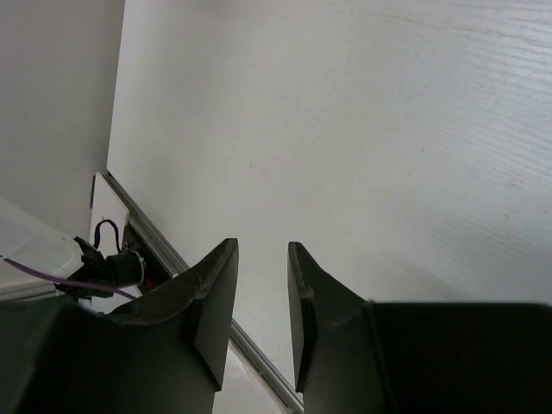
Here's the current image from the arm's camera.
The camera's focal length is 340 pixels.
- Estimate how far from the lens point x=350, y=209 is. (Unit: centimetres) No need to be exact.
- About 31 cm.
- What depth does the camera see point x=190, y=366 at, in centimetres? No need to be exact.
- About 7 cm.
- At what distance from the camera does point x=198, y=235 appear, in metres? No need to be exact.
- About 0.50 m.
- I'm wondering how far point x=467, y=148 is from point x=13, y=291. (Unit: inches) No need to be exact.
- About 37 in.
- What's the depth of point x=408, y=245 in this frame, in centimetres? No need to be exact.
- About 28 cm.
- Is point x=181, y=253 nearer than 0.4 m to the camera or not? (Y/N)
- N.
